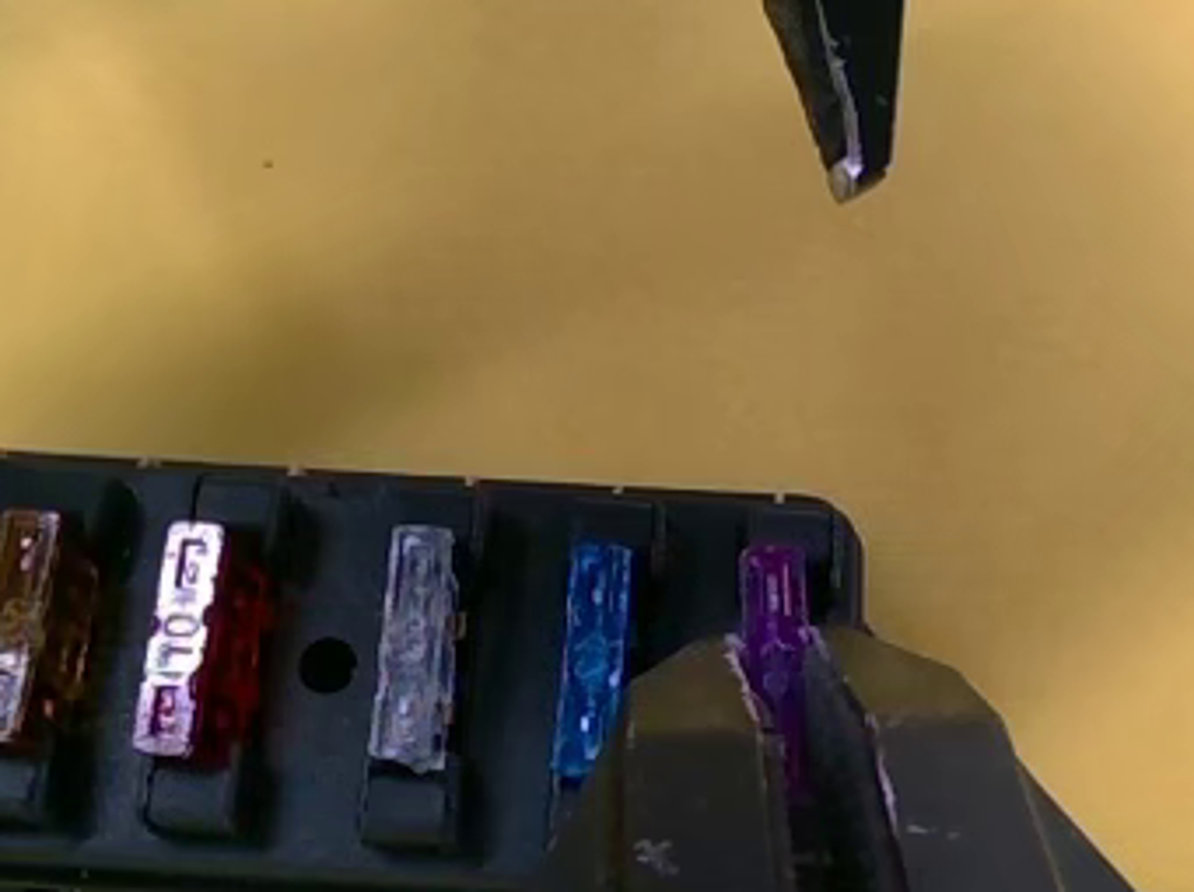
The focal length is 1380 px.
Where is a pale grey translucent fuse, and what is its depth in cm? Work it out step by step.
Position in the image: (414, 701)
Edge pixels: (406, 766), (431, 526)
Apparent size = √((431 − 406)² + (766 − 526)²) = 241 px
True size ≈ 2.2 cm
Depth = focal length × true size ÷ apparent size = 1380 × 2.2 ÷ 241 = 12.6 cm
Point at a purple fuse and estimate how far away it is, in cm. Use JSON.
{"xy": [772, 575], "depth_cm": 12.0}
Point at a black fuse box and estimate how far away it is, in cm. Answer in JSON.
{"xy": [281, 865], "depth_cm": 12.2}
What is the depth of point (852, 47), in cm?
9.3
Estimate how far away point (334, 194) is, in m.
0.164
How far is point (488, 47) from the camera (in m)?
0.171
